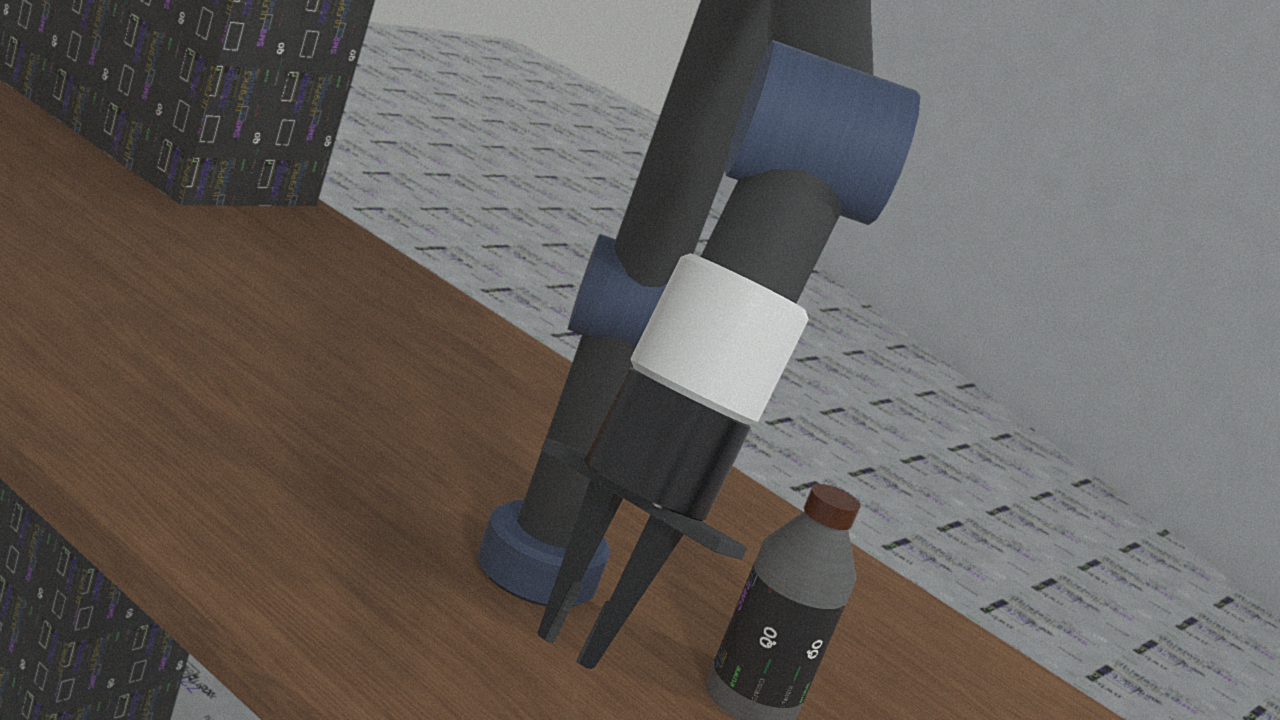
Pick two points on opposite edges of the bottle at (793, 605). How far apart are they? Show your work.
Real size ≈ 5.7 cm
Opposite edges: (745, 585), (836, 623)
Apparent size = √((836 − 745)² + (623 − 585)²) = 99 px
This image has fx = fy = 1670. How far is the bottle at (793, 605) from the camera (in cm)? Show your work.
Depth = focal length × real size / apparent size = 1670 × 5.7 / 99 = 96.2 cm
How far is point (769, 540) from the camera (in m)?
0.968
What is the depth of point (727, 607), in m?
1.105
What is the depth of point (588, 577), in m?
1.025
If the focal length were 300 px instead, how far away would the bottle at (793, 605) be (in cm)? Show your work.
Depth = focal length × real size / apparent size = 300 × 5.7 / 99 = 17.3 cm
